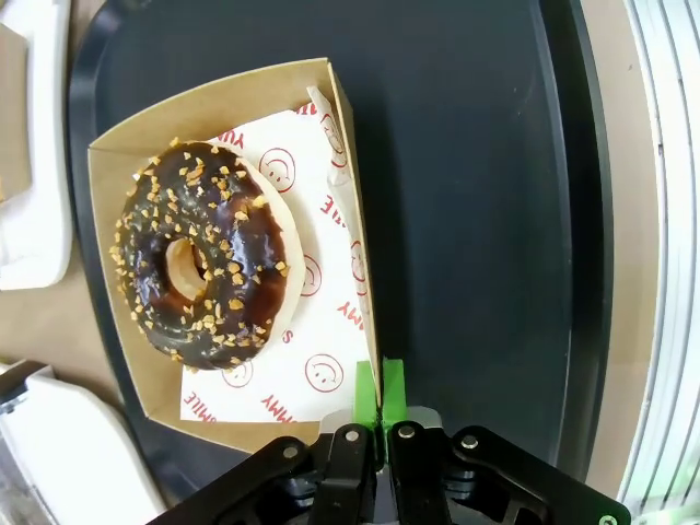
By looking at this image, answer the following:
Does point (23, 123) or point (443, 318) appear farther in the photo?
point (23, 123)

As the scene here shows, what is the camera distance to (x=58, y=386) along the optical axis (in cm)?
22.7

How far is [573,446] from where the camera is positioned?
0.486 ft

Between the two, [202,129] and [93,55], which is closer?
[202,129]

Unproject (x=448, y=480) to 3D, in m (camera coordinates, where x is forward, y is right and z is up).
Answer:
(0.091, 0.026, -0.055)

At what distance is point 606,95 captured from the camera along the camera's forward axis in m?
0.12

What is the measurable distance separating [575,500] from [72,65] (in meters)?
0.33

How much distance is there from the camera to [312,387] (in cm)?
15.1

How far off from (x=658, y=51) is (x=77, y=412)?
414 mm

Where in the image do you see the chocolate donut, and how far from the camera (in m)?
(202, 252), 0.128 m

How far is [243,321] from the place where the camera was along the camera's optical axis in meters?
0.13

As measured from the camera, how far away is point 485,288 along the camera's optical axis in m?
0.15

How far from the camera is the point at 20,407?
310 mm

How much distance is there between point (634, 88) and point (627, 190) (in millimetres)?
42

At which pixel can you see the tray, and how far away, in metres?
[470, 197], 0.148 metres

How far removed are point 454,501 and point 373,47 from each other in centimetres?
16.3

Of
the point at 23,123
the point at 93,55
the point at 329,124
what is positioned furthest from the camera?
the point at 23,123

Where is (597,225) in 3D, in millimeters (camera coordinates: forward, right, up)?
(126, 92, 16)

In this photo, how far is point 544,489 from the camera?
0.07 metres
